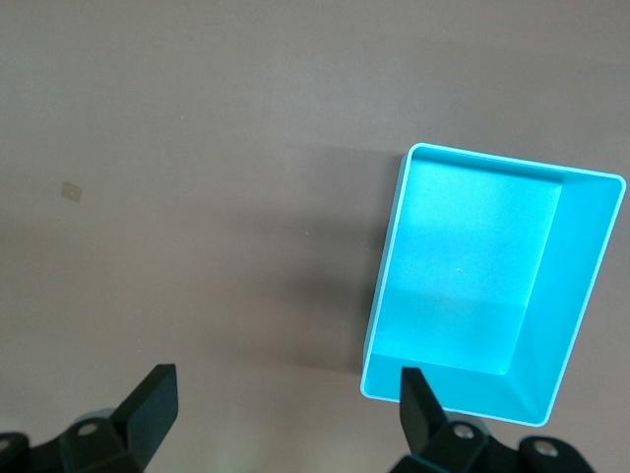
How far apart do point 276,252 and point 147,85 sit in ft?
0.96

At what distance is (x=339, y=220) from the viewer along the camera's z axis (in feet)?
1.78

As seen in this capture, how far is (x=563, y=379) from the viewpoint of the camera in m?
0.57

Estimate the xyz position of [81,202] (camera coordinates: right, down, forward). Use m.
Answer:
(-0.350, -0.053, 0.560)

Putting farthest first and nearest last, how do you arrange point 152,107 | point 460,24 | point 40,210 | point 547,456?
point 40,210 > point 152,107 > point 460,24 > point 547,456

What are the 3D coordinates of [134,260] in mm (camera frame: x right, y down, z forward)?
(-277, 34, 573)

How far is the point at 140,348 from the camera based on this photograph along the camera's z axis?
0.60m

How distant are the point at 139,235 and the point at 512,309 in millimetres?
560

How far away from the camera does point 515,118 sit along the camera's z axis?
500 mm

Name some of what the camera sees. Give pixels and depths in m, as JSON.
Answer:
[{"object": "cyan bin", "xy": [580, 296], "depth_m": 0.447}]

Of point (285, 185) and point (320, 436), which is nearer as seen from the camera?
point (285, 185)

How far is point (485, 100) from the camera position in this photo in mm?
498

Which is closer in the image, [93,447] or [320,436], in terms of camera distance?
[93,447]

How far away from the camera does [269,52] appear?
50.4 centimetres

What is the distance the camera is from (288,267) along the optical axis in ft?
1.84

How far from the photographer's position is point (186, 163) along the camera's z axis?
21.23 inches

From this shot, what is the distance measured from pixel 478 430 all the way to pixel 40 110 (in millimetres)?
659

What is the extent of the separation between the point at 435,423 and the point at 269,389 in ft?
1.75
